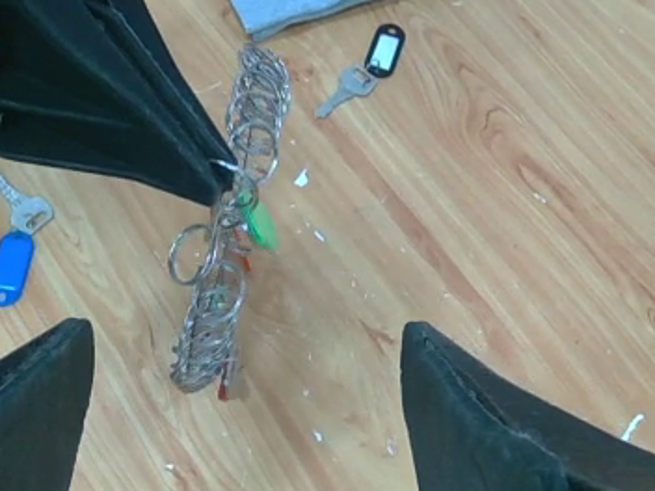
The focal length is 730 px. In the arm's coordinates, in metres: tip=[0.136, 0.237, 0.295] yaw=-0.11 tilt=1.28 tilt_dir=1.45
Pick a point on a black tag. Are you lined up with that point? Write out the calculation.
Black tag: at (382, 58)
Where the gripper would land if lowered straight down: (233, 478)
Gap right in the image ≈ 0.098 m
Gap up in the image ≈ 0.287 m
Image right, in the arm's axes = (cos(yaw), sin(yaw)) = (cos(-0.11), sin(-0.11)) = (0.994, -0.110)
Image up, in the arm's axes = (-sin(yaw), cos(yaw)) = (0.110, 0.994)
Move = gap right × image right + gap up × image up = 0.098 × (0.994, -0.110) + 0.287 × (0.110, 0.994) = (0.129, 0.274) m
Goal = tip + move = (0.136, 0.237) + (0.129, 0.274) = (0.265, 0.511) m
Length of the move = √(0.129² + 0.274²) = 0.303 m
Lined up (within 0.02 m)? 0.303 ≥ 0.02, so no
